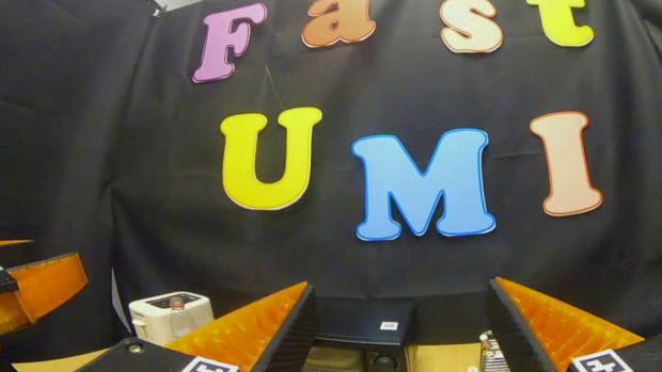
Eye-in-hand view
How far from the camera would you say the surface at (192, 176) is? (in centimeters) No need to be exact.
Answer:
98 centimetres
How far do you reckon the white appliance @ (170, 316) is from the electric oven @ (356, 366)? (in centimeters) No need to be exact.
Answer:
42 centimetres
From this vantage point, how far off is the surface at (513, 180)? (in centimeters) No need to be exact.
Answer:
71 centimetres
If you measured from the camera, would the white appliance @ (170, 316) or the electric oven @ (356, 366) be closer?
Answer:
the electric oven
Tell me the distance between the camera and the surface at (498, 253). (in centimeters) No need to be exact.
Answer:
71 centimetres
